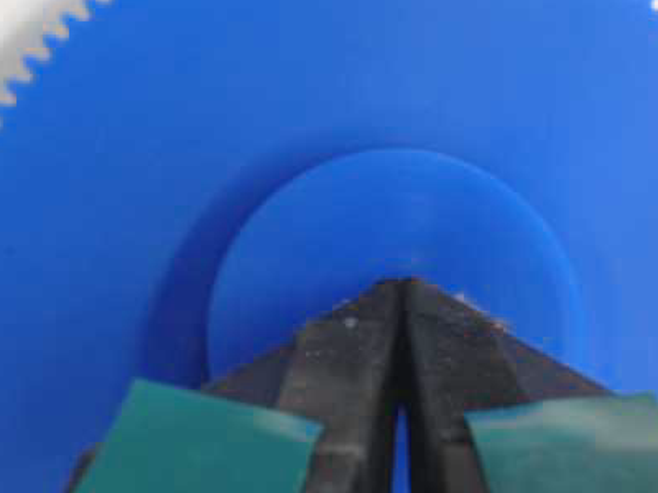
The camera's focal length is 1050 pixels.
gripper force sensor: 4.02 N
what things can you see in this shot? a big blue toothed disc with a raised round centre, the dark gripper fingers with teal parts, and a bit of pale surface in the corner.
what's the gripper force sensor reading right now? the gripper force sensor reads 4.02 N.
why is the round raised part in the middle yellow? it's not yellow, it's blue.
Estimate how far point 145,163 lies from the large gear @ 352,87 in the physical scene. 3.2 centimeters
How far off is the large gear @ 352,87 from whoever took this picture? 15.6 centimeters.
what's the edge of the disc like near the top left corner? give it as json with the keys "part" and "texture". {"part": "disc edge", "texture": "toothed"}
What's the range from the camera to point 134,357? The depth is 15.6 centimeters.
